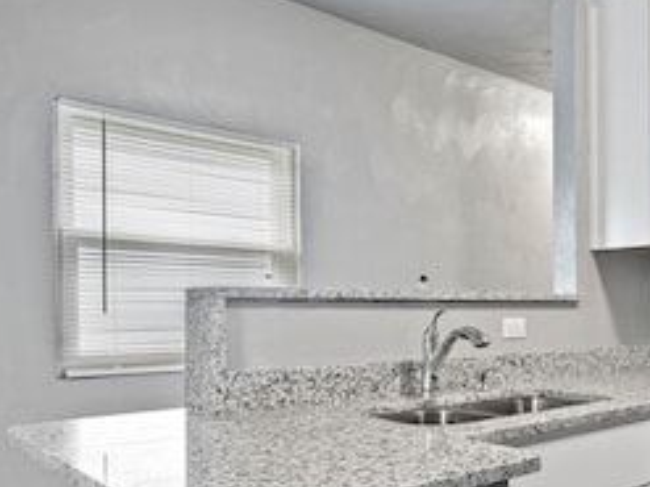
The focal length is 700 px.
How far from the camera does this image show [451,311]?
210 cm

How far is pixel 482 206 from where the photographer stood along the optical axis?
11.8 feet

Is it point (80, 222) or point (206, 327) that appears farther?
point (80, 222)

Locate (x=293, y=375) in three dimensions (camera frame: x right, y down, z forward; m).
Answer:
(-0.06, 0.34, 1.81)

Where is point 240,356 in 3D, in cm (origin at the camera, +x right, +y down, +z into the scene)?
(-18, 28, 176)

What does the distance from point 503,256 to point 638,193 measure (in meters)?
1.36

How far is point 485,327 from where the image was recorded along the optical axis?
2.18m

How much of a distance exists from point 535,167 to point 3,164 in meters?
2.55

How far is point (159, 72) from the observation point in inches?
108

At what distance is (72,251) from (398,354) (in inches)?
45.9

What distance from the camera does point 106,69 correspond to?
8.72 feet

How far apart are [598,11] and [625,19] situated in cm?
15

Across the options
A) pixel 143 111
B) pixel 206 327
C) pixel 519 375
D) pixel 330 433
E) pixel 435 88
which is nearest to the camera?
pixel 330 433

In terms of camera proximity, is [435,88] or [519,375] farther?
[435,88]

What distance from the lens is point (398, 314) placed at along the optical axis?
2.01 meters

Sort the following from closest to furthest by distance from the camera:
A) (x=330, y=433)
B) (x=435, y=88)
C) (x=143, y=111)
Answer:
(x=330, y=433), (x=143, y=111), (x=435, y=88)

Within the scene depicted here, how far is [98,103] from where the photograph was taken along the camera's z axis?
262cm

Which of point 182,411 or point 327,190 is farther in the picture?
point 327,190

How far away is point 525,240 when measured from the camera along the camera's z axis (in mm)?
3747

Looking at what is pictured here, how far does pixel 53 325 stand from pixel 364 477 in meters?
1.77

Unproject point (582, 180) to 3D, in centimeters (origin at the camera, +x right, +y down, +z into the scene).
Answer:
(97, -24, 249)

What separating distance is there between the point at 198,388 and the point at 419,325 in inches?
25.7

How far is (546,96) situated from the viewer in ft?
13.0
